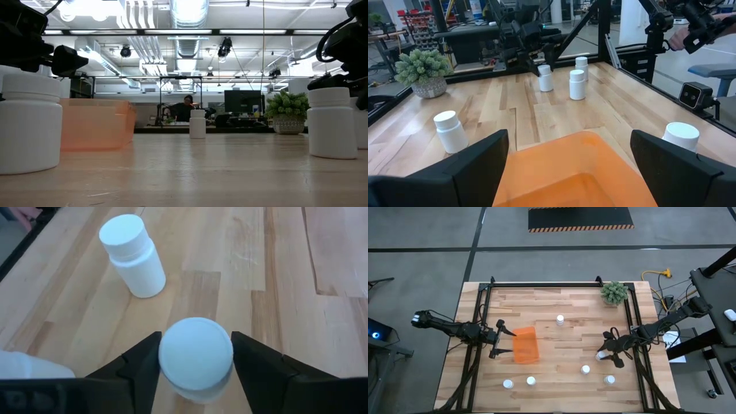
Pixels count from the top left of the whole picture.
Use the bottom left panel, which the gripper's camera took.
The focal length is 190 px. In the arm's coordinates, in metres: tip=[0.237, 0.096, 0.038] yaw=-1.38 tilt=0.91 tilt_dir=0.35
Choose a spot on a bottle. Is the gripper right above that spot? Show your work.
Bottle: at (195, 353)
Spot straight below the gripper: (200, 341)
Offset right in the picture: about -0.001 m
Offset up in the picture: about -0.012 m
Picture right, in the arm's axes = (cos(yaw), sin(yaw)) = (cos(-1.38), sin(-1.38)) = (0.190, -0.982)
Picture up, in the arm's axes = (-sin(yaw), cos(yaw)) = (0.982, 0.190)
Move = offset right * picture right + offset up * picture up = -0.001 * (0.190, -0.982) + (-0.012) * (0.982, 0.190) = (-0.012, -0.001) m
Target = tip + move = (0.237, 0.096) + (-0.012, -0.001) = (0.225, 0.095) m
Length of the move = sqrt((-0.012)^2 + (-0.001)^2) = 0.012 m
Lined up (within 0.02 m)? 0.012 < 0.02, so yes
